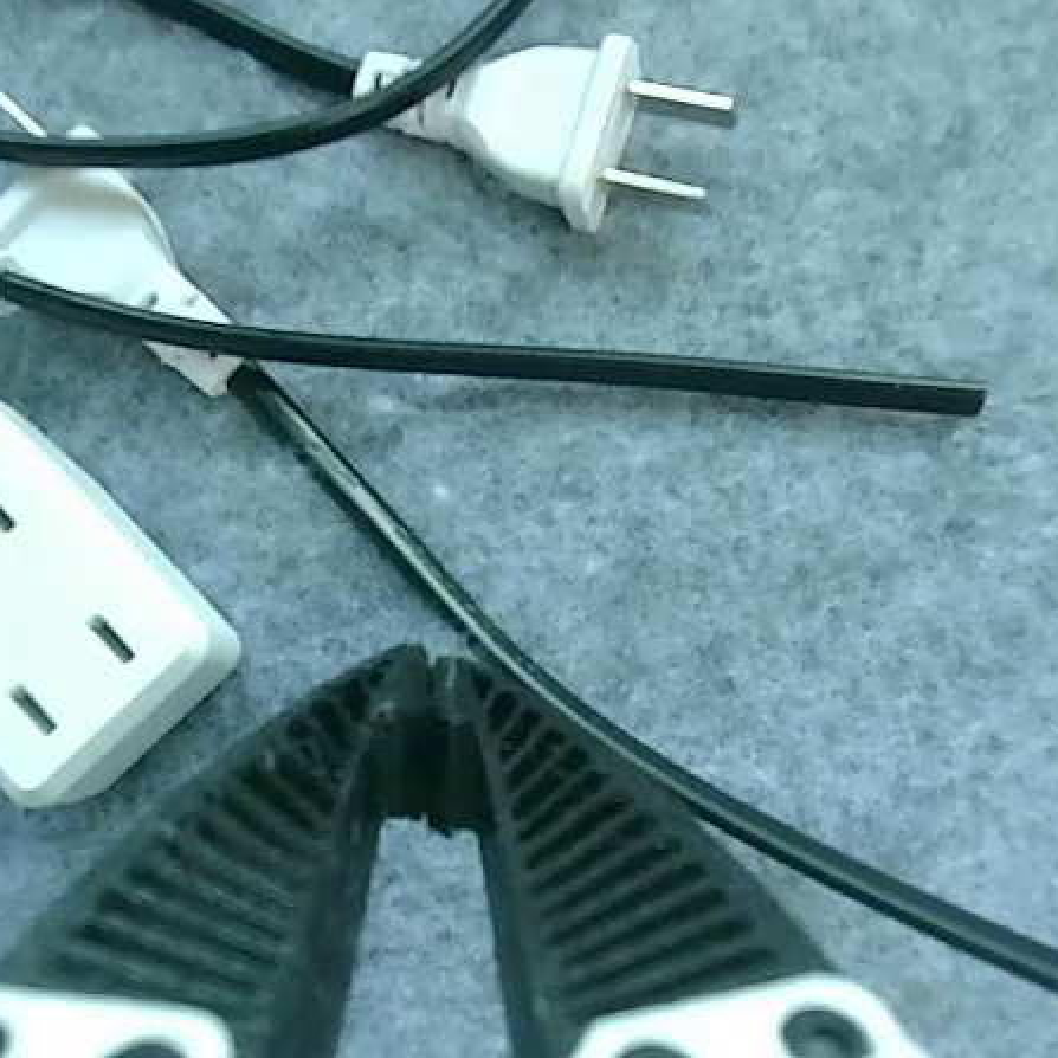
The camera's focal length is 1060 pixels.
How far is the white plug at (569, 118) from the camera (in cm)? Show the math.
Actual size ≈ 2.3 cm
Opposite edges: (527, 194), (615, 37)
Apparent size = sqrt((615 - 527)^2 + (194 - 37)^2) = 180 px
Distance from the camera = focal length * actual size / apparent size = 1060 * 2.3 / 180 = 13.5 cm
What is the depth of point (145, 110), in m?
0.150
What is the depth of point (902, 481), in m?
0.138
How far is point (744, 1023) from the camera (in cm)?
7.5
